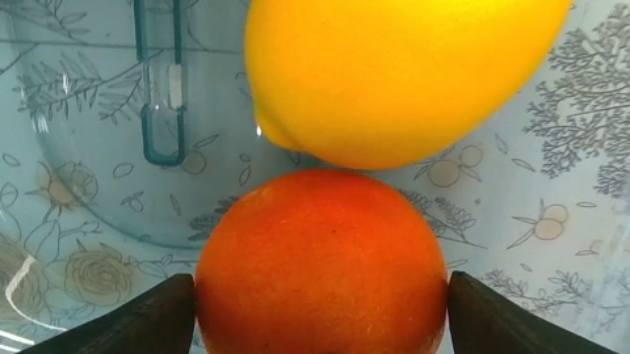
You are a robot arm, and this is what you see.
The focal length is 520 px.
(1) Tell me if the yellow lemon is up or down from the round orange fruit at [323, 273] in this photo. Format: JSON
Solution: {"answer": "up"}
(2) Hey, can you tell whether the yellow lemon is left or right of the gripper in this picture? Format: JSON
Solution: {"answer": "right"}
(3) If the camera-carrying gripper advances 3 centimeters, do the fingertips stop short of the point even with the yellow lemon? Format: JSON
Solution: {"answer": false}
